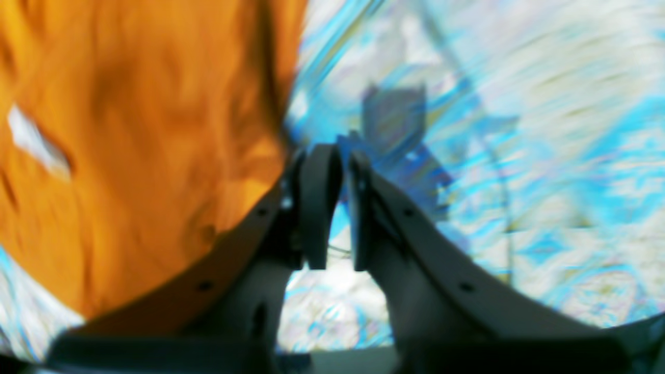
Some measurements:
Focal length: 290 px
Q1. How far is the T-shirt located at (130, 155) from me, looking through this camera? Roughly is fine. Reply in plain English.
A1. The camera is separated from the T-shirt located at (130, 155) by 20cm.

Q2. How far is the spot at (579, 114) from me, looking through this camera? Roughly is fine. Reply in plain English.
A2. The camera is separated from the spot at (579, 114) by 19cm.

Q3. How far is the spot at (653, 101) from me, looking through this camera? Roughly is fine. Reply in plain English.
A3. The camera is separated from the spot at (653, 101) by 19cm.

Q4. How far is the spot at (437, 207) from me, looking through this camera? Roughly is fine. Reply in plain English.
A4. The camera is separated from the spot at (437, 207) by 21cm.

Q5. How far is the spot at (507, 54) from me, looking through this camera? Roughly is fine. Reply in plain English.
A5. The camera is separated from the spot at (507, 54) by 18cm.

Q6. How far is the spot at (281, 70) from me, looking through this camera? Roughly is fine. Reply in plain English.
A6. The camera is separated from the spot at (281, 70) by 18cm.

